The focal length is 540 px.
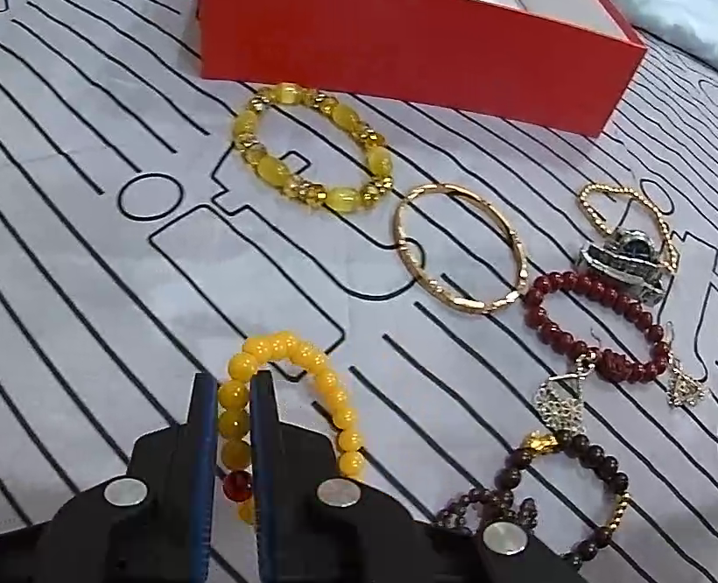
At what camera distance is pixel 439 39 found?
0.229 metres

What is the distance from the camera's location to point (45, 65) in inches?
8.69

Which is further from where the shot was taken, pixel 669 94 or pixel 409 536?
pixel 669 94

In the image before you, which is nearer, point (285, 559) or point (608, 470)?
point (285, 559)

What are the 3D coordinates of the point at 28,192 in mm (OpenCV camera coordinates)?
(-130, -39, 182)

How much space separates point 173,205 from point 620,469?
20.4cm

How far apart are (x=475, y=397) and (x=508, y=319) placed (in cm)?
3.7

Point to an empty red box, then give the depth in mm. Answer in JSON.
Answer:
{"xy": [406, 48], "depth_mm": 234}

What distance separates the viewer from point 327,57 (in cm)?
23.6

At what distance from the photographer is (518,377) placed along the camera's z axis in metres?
0.195

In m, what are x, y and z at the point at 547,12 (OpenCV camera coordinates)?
(0.146, -0.190, 0.333)

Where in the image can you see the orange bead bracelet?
[323,380]

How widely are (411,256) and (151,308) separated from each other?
10.0 centimetres

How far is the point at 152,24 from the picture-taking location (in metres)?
0.257

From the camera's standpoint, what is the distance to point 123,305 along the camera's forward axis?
0.171 m

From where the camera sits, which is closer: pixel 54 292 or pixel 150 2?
pixel 54 292

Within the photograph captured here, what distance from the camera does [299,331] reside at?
183 mm

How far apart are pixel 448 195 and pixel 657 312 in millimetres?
117

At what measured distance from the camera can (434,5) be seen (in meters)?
0.213
